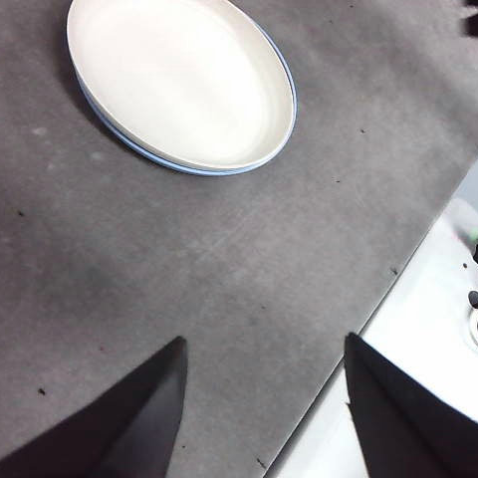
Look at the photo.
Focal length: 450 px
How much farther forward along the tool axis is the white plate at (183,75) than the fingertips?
approx. 33.8 centimeters
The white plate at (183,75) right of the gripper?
nope
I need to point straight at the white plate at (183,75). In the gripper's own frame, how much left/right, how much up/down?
left 7.8 centimeters; up 6.7 centimeters
